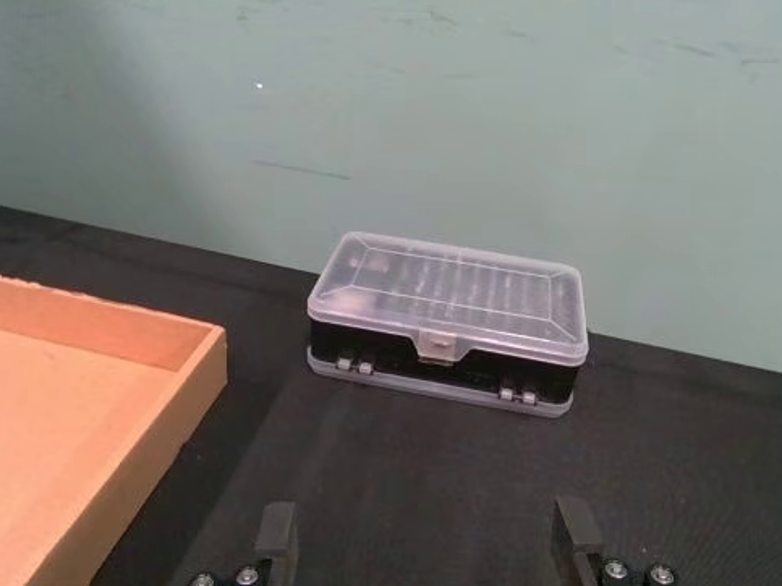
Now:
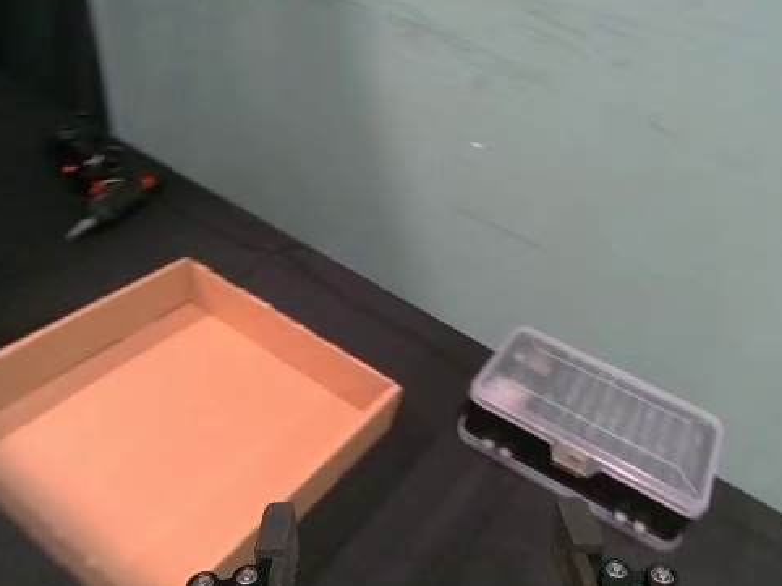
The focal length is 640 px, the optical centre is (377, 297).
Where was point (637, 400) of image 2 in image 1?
[489, 270]
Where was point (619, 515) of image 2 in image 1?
[505, 392]
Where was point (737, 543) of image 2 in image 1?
[626, 385]
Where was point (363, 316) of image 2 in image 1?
[169, 278]
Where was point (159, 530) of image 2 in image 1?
out of view
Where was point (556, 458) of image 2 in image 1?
[422, 353]
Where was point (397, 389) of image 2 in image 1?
[219, 331]
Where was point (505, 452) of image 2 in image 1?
[365, 367]
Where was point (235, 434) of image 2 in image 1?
[27, 447]
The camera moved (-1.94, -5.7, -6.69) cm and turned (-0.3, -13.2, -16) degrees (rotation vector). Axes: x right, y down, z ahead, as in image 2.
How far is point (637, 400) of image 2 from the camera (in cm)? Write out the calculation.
In image 1: (489, 270)
Lens distortion: small
With the camera's turn undone = (489, 270) rotated by (0.3, 13.2, 16) degrees = (652, 320)
Disparity in y = 320 - 400 = -80 px
Pixels from centre = 320 - 297 = 23 px
Depth = (focal length × move down - pixels from centre × move ahead) / disparity = (640 × (-5.7) - 23 × (-6.69)) / (-80) = (-3648 - (-153.87)) / (-80) = -3494.13 / (-80) = 43.7 cm
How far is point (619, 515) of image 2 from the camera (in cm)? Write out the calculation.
In image 1: (505, 392)
Lens distortion: small
With the camera's turn undone = (505, 392) rotated by (0.3, 13.2, 16) degrees = (632, 451)
Disparity in y = 451 - 515 = -64 px
Pixels from centre = 451 - 297 = 154 px
Depth = (focal length × move down - pixels from centre × move ahead) / disparity = (640 × (-5.7) - 154 × (-6.69)) / (-64) = (-3648 - (-1030.26)) / (-64) = -2617.74 / (-64) = 40.9 cm
